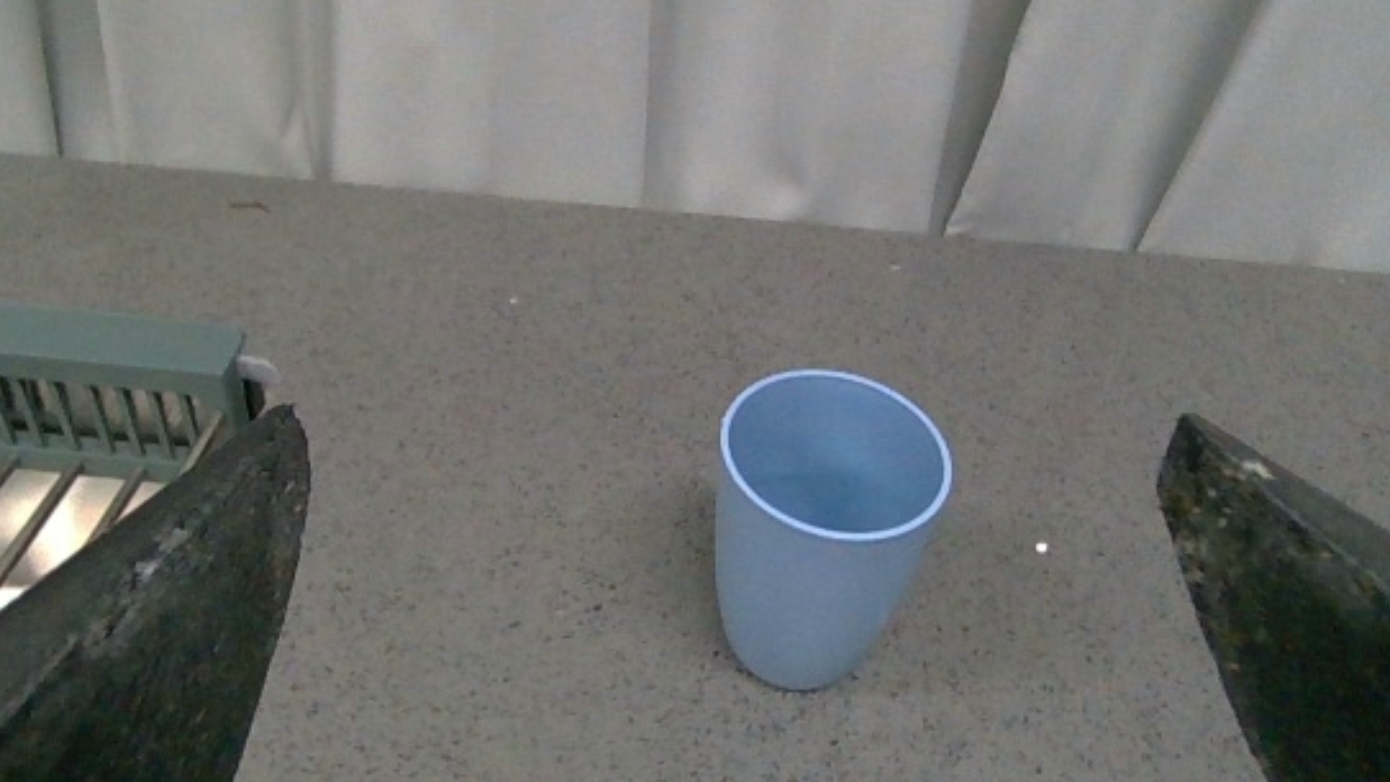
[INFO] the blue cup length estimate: 11 centimeters.
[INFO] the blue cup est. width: 7 centimeters.
